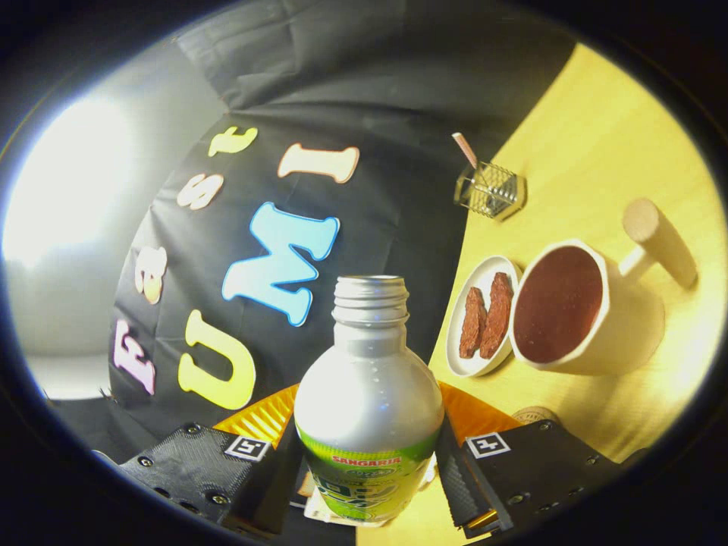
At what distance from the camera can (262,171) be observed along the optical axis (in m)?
0.780

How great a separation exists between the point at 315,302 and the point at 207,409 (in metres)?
0.541

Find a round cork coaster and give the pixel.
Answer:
(535, 414)

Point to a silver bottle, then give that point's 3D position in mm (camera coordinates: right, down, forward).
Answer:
[368,387], at (2, 47, 81)

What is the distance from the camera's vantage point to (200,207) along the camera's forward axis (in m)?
0.767

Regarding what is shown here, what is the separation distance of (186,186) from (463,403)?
120.3cm

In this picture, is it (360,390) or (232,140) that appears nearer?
(360,390)

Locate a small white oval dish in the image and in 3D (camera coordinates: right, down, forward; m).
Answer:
(468, 367), at (0.137, 0.142, 0.286)

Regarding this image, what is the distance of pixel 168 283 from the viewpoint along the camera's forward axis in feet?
2.246

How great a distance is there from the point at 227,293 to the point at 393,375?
2.252ft

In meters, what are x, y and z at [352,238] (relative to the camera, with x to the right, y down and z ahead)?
(-0.032, -0.107, 0.668)

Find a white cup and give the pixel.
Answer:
(578,312)

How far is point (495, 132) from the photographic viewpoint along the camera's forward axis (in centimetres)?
61.4

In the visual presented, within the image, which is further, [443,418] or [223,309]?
[223,309]

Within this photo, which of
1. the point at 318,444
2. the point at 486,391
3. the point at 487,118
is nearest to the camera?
the point at 318,444

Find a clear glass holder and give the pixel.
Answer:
(491, 189)

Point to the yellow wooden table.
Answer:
[605, 152]

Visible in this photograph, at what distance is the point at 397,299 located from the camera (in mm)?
93

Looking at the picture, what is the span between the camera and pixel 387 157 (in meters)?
0.753

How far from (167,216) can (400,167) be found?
951 millimetres

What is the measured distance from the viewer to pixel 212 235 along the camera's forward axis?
71.4 centimetres

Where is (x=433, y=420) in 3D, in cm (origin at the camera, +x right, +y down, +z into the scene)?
(2.8, 6.8, 8.0)

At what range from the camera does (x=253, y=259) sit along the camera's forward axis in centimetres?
66.4
